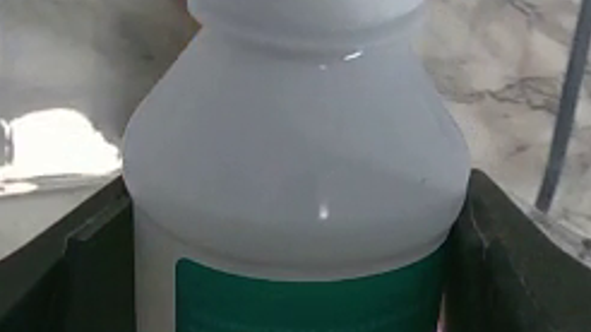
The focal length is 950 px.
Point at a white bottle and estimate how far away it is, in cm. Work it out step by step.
Location: (296, 162)
Opposite edges: (135, 220), (452, 220)
Span in pixels = 452 - 135 = 317 px
Actual span ≈ 4.0 cm
Distance from the camera = focal length * actual span / span in pixels = 950 * 4.0 / 317 = 12.0 cm
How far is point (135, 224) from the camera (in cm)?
12.2
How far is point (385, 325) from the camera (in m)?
0.12
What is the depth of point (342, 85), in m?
0.11
